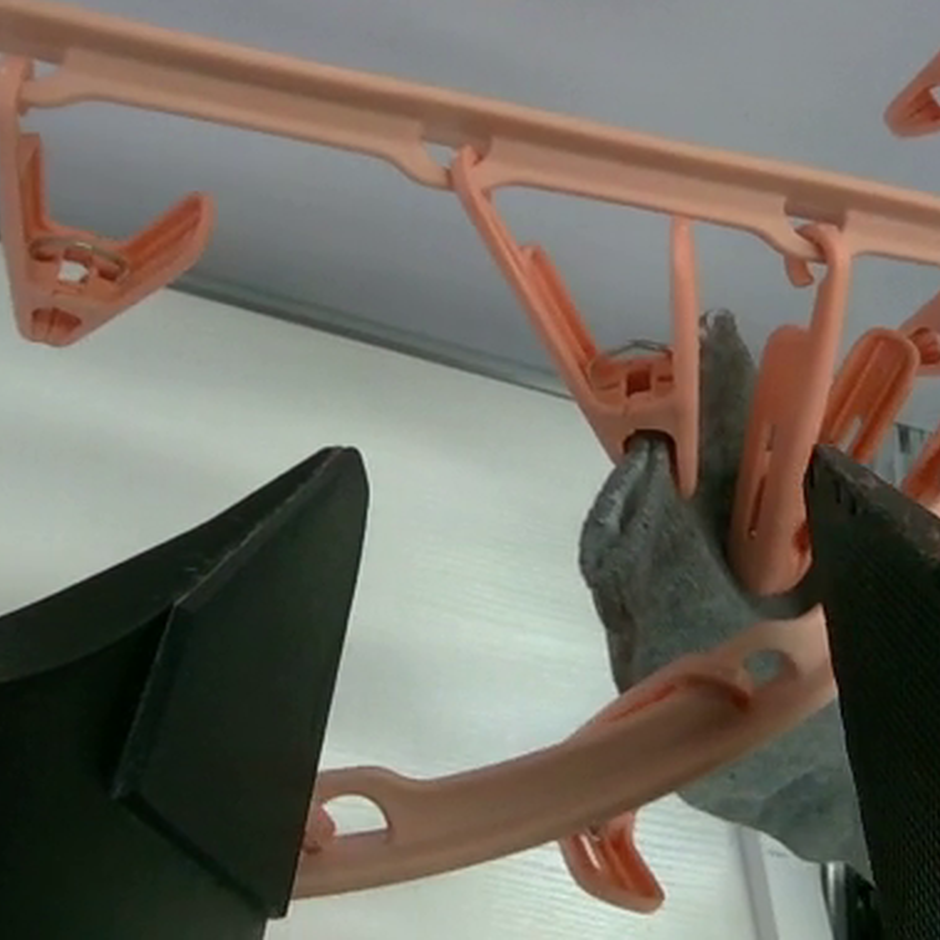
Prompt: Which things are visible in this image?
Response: Orange drying rack, clothes pegs, grey fabric item, black gripper fingers.

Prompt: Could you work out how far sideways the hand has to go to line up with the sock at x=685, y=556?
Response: 2.0 cm to the right

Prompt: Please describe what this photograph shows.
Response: A gripper with two black fingers is positioned near an orange plastic hanging rack with pegs, from which a grey fabric item hangs.

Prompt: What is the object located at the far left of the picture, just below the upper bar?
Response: It is an orange plastic clothes peg.

